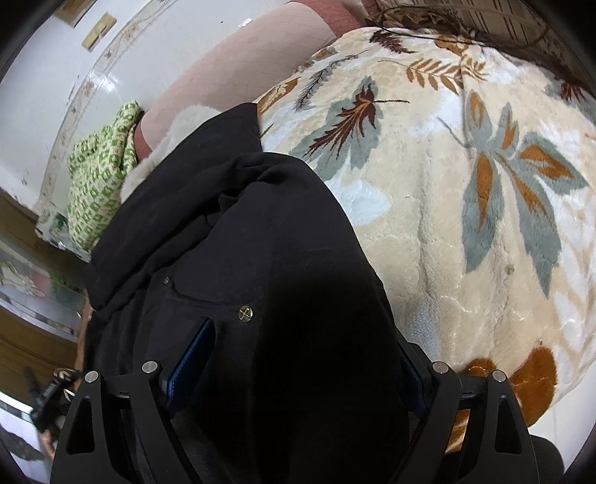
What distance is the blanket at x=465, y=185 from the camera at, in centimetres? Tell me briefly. Relative to the camera, the blanket at x=465, y=185 sits at a depth of 10.9 centimetres.
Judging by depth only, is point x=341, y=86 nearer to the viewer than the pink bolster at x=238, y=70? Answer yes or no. yes
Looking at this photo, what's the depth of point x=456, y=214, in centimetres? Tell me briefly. Seen from the camera, point x=456, y=214 lies at a depth of 10.8 centimetres.
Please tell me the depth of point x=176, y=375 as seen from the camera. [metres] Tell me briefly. The depth of point x=176, y=375 is 0.069 metres.
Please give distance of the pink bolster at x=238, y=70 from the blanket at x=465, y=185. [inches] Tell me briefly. Between the pink bolster at x=238, y=70 and the blanket at x=465, y=185, the distance is 24.0 inches.
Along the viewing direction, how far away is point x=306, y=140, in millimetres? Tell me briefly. From the lens, point x=306, y=140 is about 245 millimetres away.
